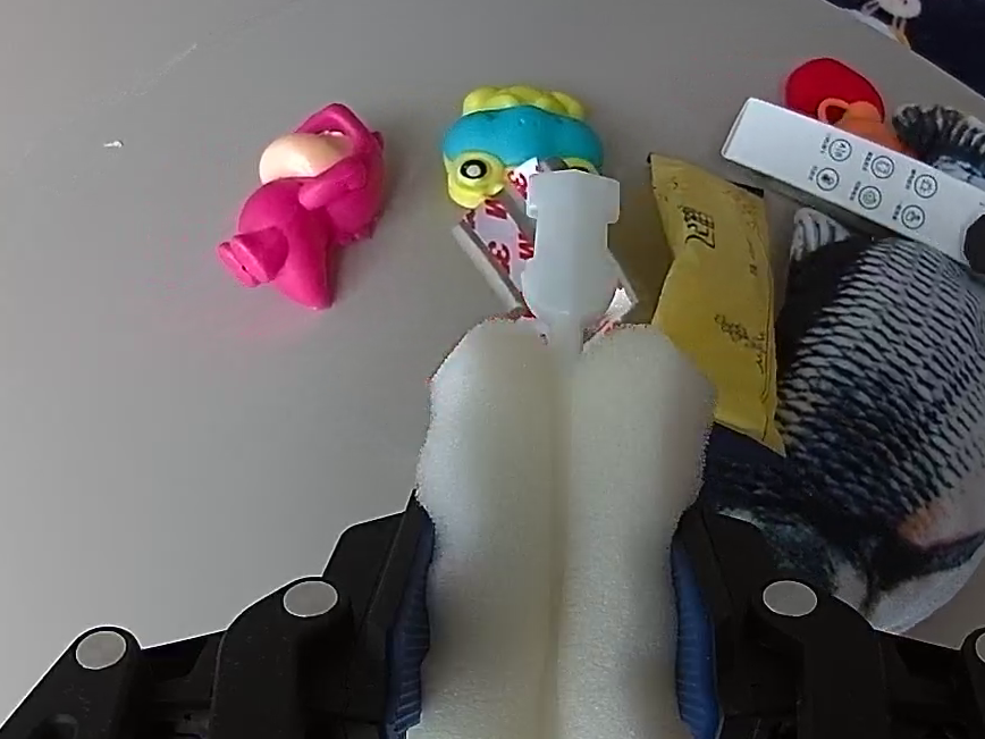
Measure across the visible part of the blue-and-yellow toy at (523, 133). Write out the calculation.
Real span ≈ 5.2 cm
Edge pixels: (442, 158), (584, 115)
Apparent span = sqrt((584 - 442)^2 + (158 - 115)^2) = 148 px
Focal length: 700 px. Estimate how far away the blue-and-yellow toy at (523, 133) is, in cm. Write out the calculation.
Depth = focal length * real span / apparent span = 700 * 5.2 / 148 = 24.6 cm
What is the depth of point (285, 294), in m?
0.211
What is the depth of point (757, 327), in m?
0.171
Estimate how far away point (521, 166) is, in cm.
21.9
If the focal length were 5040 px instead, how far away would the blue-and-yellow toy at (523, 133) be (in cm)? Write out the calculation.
Depth = focal length * real span / apparent span = 5040 * 5.2 / 148 = 177.1 cm
